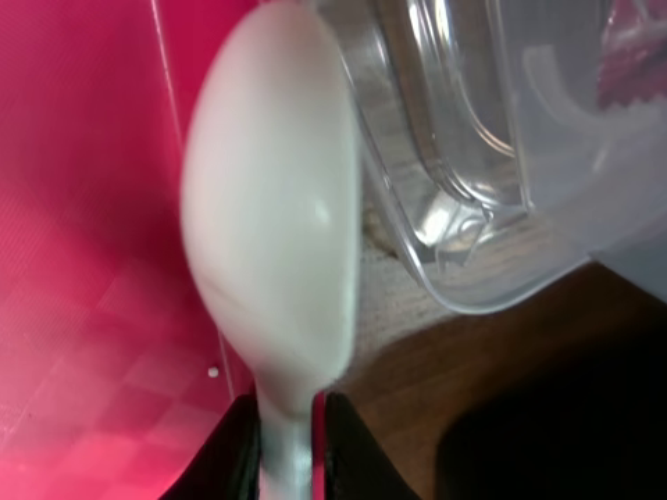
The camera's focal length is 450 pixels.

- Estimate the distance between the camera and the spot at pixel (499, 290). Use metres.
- approx. 0.126 m
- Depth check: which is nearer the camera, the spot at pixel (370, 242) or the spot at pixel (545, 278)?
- the spot at pixel (370, 242)
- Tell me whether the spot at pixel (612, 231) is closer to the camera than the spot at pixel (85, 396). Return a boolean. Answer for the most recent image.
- false
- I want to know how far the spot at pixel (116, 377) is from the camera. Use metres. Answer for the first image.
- approx. 0.088 m
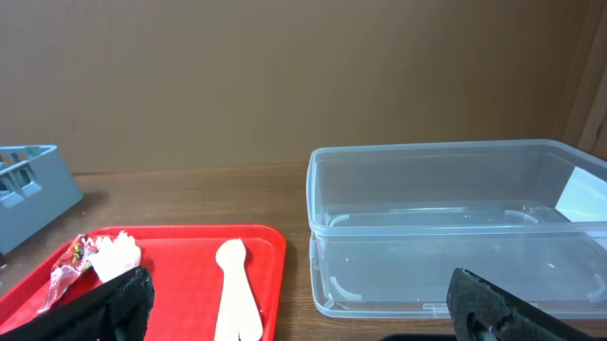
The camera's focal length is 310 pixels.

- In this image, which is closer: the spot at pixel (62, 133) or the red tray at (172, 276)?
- the red tray at (172, 276)
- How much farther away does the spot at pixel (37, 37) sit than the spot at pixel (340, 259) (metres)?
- approx. 0.240 m
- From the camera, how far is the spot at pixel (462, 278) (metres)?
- approx. 0.088 m
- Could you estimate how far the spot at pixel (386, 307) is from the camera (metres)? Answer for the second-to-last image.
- approx. 0.111 m
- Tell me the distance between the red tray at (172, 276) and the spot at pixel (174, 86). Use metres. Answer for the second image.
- approx. 0.356 m
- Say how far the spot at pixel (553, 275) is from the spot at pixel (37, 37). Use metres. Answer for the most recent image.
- approx. 0.816 m
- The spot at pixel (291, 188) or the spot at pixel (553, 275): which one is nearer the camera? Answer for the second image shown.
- the spot at pixel (553, 275)
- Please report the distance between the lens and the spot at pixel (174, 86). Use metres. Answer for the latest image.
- approx. 0.563 m
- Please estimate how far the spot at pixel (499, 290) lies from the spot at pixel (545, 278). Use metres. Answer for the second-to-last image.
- approx. 0.016 m
